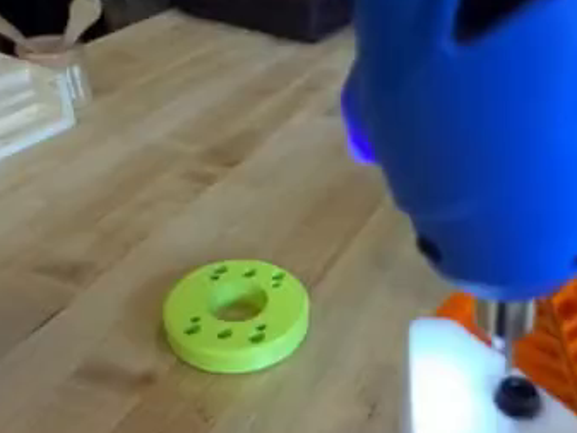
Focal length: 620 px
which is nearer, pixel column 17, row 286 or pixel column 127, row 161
pixel column 17, row 286

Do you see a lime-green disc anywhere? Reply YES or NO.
YES

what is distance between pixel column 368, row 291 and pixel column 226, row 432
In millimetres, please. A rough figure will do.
146

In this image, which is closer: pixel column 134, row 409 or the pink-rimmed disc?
Not visible

